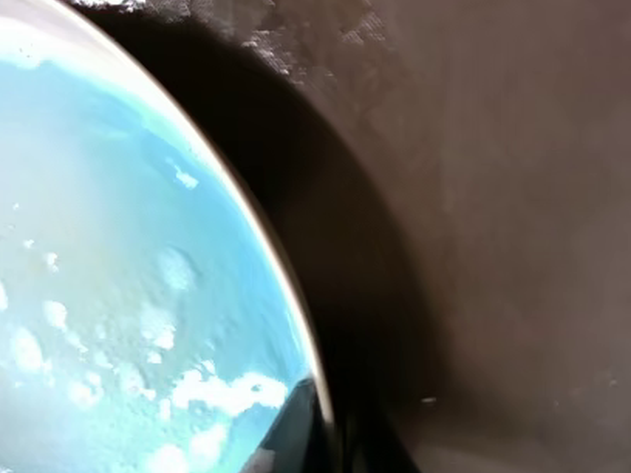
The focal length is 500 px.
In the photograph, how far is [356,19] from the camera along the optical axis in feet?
0.28

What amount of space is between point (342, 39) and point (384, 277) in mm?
44

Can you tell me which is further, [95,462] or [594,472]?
[95,462]

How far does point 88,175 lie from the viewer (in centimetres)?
10.1

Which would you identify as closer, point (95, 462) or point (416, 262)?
point (416, 262)

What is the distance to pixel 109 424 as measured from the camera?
113 millimetres

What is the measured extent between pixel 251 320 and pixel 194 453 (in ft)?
0.12

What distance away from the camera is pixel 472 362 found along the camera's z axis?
0.300ft

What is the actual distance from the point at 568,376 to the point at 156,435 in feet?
0.27

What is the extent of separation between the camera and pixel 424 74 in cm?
8.4

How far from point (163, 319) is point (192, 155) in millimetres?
34

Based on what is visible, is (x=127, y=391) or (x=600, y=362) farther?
(x=127, y=391)

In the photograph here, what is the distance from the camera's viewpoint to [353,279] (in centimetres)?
9.6

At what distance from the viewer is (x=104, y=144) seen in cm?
9.9

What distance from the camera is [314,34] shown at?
8.8 cm

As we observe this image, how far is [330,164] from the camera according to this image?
0.303ft

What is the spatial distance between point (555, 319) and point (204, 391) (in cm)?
6.8

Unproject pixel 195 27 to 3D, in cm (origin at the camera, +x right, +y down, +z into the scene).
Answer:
(-2.3, -4.0, 9.6)

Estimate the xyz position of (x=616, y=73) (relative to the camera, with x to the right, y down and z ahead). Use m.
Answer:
(0.046, -0.025, 0.074)

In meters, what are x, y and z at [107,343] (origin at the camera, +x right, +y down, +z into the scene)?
(-0.044, 0.023, 0.108)

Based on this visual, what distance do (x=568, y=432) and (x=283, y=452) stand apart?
54 millimetres
